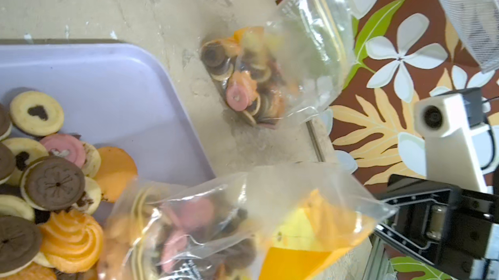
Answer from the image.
Is a leftward sweep from the image centre the one that risks meeting the lilac tray located at column 112, row 87?
yes

Sweeping your eyes across from the right edge, would the lilac tray located at column 112, row 87 be seen before or after the midpoint?
after

